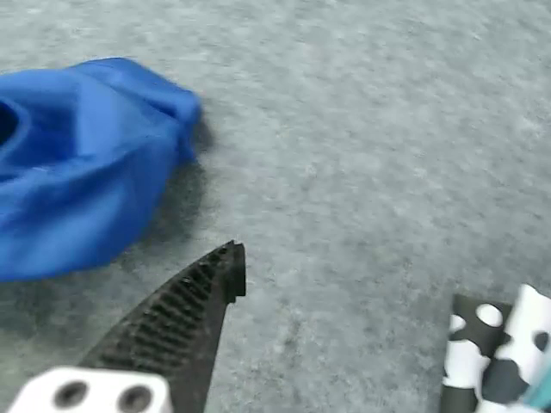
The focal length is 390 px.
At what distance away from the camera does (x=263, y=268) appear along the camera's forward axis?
205 millimetres

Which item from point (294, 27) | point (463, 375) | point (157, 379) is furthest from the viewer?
point (294, 27)

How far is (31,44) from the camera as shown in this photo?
23.6 cm

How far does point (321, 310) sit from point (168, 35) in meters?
0.179

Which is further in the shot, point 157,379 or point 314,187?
point 314,187

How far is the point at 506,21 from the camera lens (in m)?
0.219

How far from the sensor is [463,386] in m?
0.175

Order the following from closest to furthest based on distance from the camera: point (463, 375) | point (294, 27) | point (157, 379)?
point (157, 379)
point (463, 375)
point (294, 27)

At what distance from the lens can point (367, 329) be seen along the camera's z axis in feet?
0.649

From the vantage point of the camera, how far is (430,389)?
0.630ft

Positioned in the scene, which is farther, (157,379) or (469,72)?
(469,72)

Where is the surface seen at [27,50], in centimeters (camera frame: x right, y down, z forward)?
(-14.6, -9.1, 23.5)

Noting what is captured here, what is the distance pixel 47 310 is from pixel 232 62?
0.551 ft

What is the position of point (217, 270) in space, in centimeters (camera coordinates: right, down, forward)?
(-1.6, 2.1, 12.2)

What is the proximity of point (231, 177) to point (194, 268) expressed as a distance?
99 millimetres

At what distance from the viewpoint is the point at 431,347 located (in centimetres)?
19.5

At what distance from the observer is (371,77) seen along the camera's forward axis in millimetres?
218

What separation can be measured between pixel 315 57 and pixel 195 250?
0.417 feet

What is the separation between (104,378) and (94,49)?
216mm

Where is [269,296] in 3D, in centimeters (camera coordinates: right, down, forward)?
(0.0, 4.9, 20.3)

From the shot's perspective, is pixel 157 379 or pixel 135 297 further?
pixel 135 297

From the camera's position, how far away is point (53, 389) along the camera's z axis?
0.232 feet
